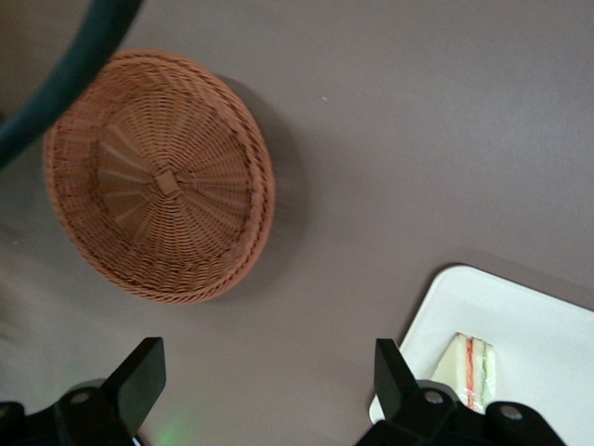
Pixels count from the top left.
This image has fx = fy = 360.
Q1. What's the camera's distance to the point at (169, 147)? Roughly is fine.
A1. 43 centimeters

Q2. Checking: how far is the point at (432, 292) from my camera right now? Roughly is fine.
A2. 43 centimeters

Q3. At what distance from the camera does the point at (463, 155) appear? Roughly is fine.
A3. 38 centimeters

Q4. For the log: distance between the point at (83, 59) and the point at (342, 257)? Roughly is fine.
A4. 33 centimeters

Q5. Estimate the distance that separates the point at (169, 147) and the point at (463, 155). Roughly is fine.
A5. 34 centimeters

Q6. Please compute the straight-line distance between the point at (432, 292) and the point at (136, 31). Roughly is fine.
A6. 46 centimeters

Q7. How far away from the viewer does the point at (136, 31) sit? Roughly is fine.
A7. 42 centimeters

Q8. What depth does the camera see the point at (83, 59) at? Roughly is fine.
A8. 18 centimeters

